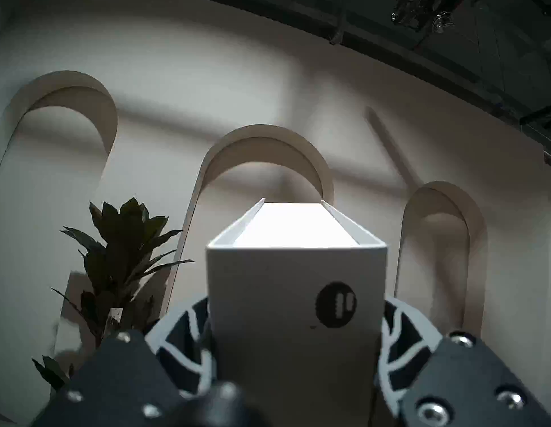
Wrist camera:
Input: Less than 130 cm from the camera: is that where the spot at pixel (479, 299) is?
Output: no
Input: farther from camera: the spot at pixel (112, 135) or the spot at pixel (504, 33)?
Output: spot at pixel (504, 33)
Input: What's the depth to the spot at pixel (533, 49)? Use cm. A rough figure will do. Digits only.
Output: 281
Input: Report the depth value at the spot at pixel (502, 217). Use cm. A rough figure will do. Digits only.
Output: 190
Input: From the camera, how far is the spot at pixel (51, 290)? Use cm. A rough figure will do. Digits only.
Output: 143
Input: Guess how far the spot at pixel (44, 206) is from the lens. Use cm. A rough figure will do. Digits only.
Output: 150
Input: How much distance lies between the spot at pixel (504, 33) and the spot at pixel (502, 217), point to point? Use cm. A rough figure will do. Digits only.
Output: 284
